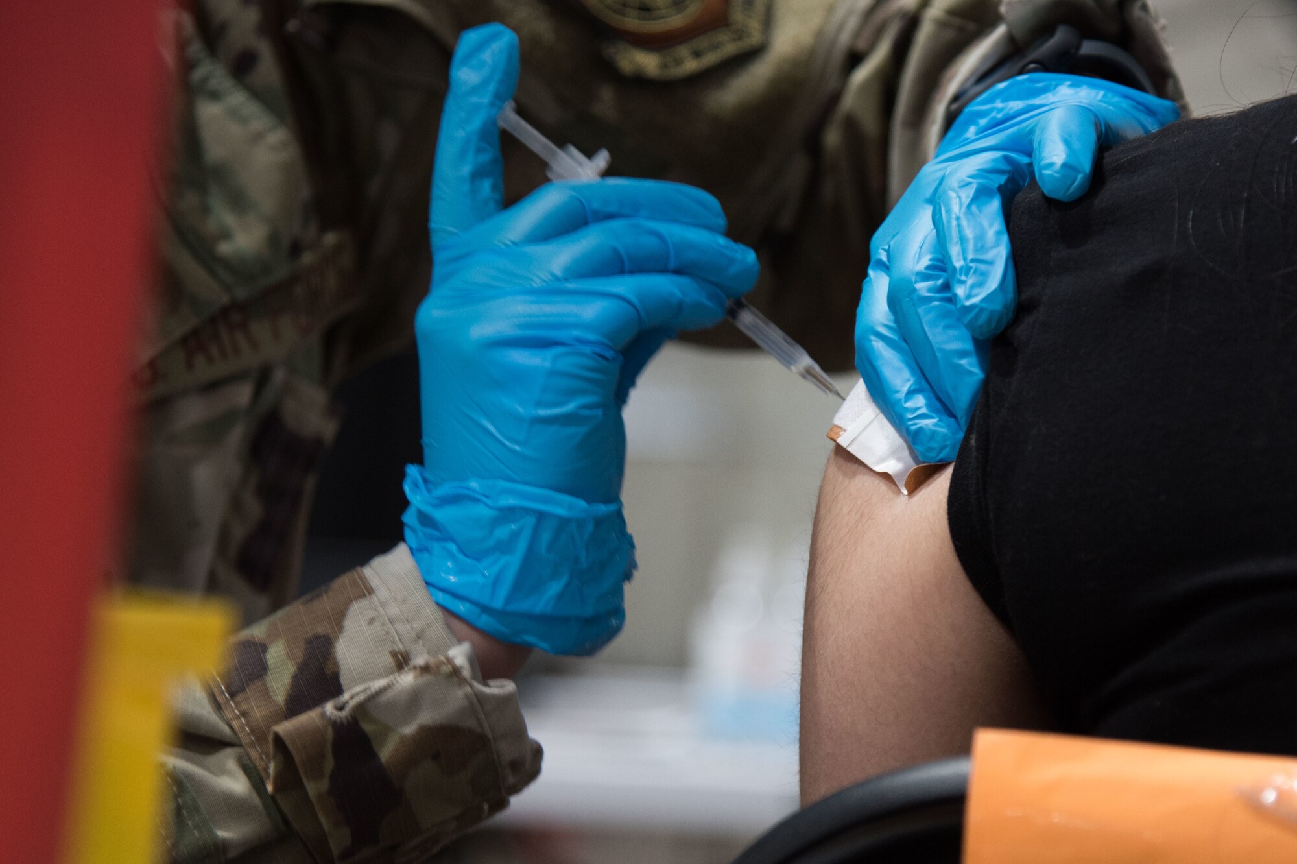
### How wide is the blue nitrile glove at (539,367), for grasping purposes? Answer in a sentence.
The blue nitrile glove at (539,367) has a width of 10.1 cm.

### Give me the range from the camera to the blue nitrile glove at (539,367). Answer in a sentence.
The blue nitrile glove at (539,367) is at a depth of 54.8 cm.

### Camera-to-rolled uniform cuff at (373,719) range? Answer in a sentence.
The rolled uniform cuff at (373,719) has a depth from the camera of 50.1 cm.

